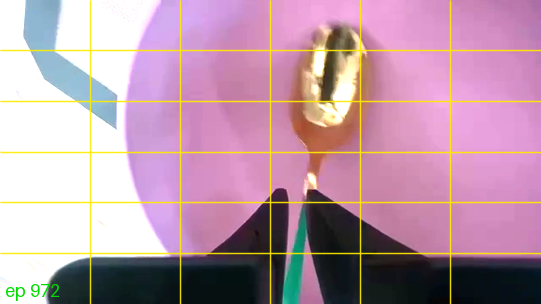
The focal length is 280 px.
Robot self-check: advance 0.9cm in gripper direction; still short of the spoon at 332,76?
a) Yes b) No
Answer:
a
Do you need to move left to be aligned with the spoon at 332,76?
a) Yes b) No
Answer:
b
